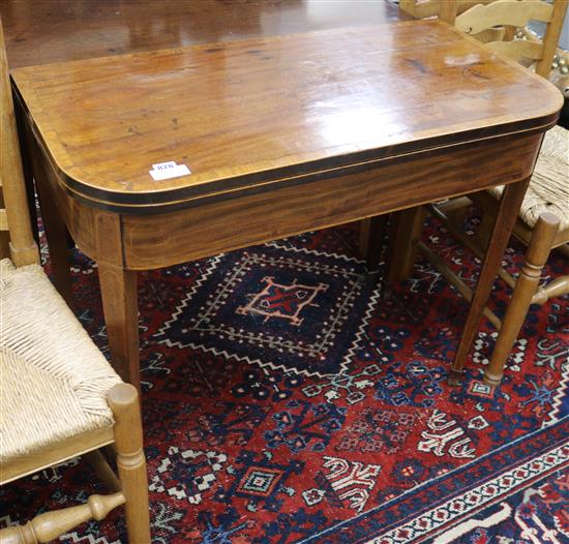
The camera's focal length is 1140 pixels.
Q: Before I pick it up, is the chair turned leg at [521, 295] wider than 0.05 m? (Y/N)
A: N
Q: Quick check: width of the mahogany card table at [269, 145] (metres)? Answer in a sentence.
A: It's about 1.00 m across.
Q: What's the length of the vector from the mahogany card table at [269, 145] to the wooden table leg at [489, 271] (metres)? Answer in a sentence.
A: It's about 0.69 m.
Q: Actual length of the table apron at [300, 203], please. Report lengths in metres. Tell me briefly.
A: 0.86 m or so.
Q: Can you estimate how far the table apron at [300, 203] is from the chair turned leg at [521, 295] (metres)? Tell me briefly.
A: Approximately 0.70 m.
Q: Need the closer of the chair turned leg at [521, 295] and the mahogany card table at [269, 145] to the camera. Tell me briefly.
A: Should be the mahogany card table.
